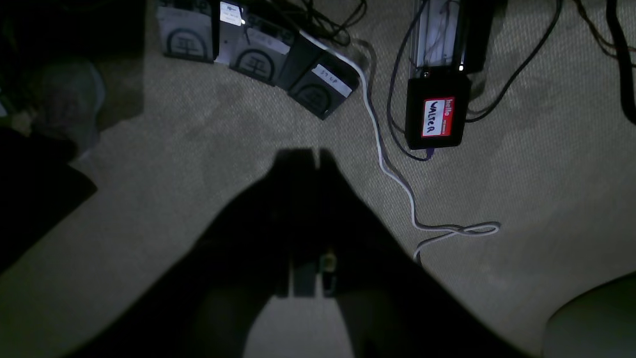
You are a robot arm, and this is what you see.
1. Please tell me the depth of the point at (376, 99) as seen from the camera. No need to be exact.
~68 cm
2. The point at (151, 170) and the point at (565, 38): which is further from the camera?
The point at (151, 170)
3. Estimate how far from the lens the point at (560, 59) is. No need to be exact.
~65 cm
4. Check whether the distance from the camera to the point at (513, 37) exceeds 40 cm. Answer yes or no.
Yes
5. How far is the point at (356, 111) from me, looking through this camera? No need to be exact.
~70 cm
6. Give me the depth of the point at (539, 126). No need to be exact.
~72 cm
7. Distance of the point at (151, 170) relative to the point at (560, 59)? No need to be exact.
~84 cm
